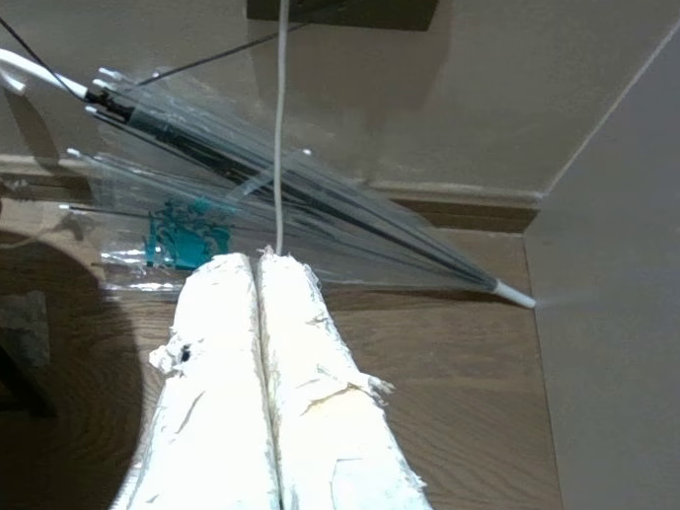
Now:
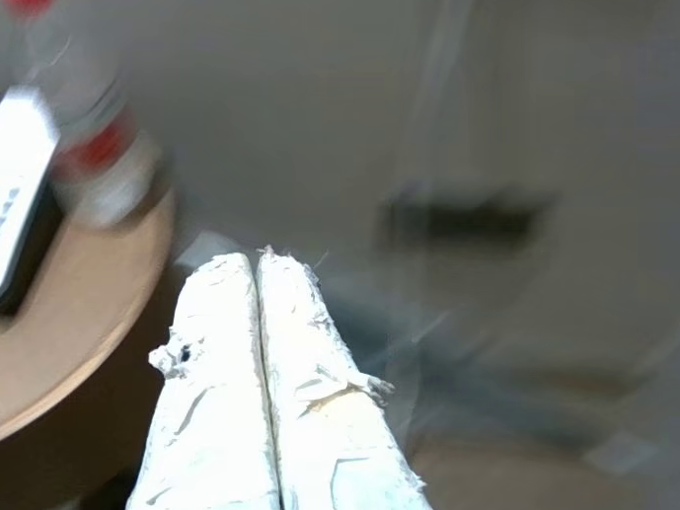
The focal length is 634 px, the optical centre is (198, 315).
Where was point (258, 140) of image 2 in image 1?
out of view
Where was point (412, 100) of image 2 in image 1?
out of view
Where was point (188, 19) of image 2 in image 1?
out of view
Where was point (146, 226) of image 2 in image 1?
out of view
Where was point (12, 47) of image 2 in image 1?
out of view
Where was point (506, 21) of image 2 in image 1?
out of view
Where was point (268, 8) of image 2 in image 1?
out of view
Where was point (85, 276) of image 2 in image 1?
out of view
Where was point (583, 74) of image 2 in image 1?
out of view
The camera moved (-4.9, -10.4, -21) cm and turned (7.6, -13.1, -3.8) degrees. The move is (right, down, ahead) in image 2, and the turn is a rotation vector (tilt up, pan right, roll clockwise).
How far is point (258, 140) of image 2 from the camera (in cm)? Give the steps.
Same point in image 1: out of view, so can't triangulate
Depth by eye ≈ 72.2 cm
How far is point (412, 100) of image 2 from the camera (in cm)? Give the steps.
Same point in image 1: out of view, so can't triangulate
Depth by eye ≈ 62.4 cm
